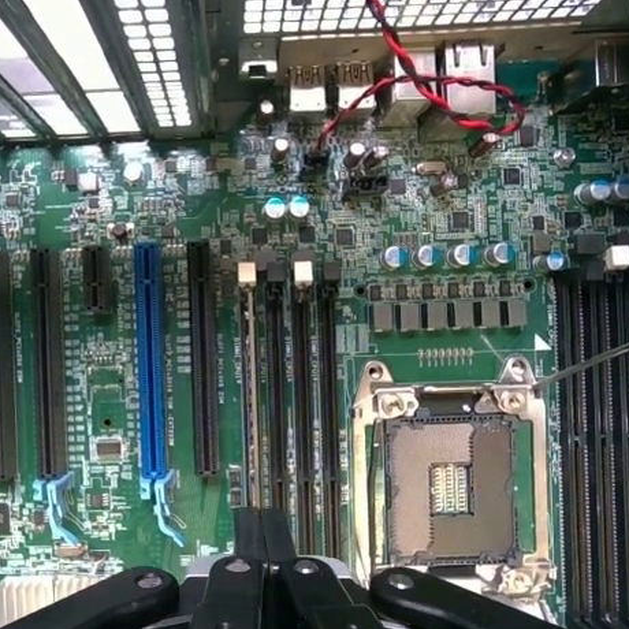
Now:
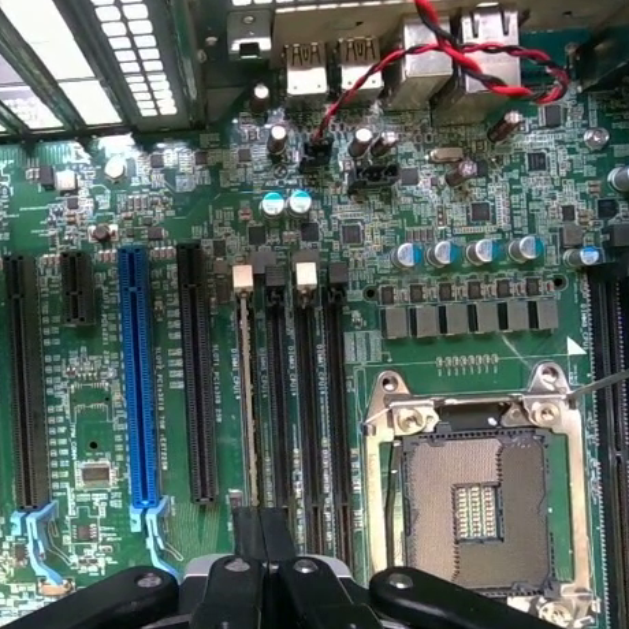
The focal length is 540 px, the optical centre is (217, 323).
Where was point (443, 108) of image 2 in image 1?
[429, 126]
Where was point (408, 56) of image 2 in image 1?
[397, 83]
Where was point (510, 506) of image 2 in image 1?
[480, 484]
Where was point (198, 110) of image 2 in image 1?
[210, 121]
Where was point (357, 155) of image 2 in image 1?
[351, 166]
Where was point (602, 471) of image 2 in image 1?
[562, 454]
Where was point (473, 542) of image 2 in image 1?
[447, 515]
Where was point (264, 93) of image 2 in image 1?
[269, 109]
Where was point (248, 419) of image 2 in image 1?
[248, 401]
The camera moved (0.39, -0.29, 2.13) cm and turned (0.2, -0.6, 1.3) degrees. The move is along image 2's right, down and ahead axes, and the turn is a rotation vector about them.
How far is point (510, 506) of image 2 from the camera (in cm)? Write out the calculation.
In image 1: (480, 484)
Lens distortion: small
Without the rotation = (480, 484) rotated by (-0.2, 0.6, -1.3) degrees = (491, 481)
Shift in y = 481 - 506 = -25 px
Pixels from centre = 481 - 323 = 158 px
Depth = (focal length · move down - pixels from centre · move ahead) / shift = (540 · (-0.29) - 158 · 2.13) / (-25) = (-156.6 - 336.54) / (-25) = -493.14 / (-25) = 19.7 cm
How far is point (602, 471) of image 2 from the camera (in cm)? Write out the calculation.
In image 1: (562, 454)
Lens distortion: small
Without the rotation = (562, 454) rotated by (-0.2, 0.6, -1.3) degrees = (573, 449)
Shift in x = 573 - 602 = -29 px
Pixels from centre = 573 - 217 = 356 px
Depth = (focal length · move right - pixels from centre · move ahead) / shift = (540 · 0.39 - 356 · 2.13) / (-29) = (210.6 - 758.28) / (-29) = -547.68 / (-29) = 18.9 cm
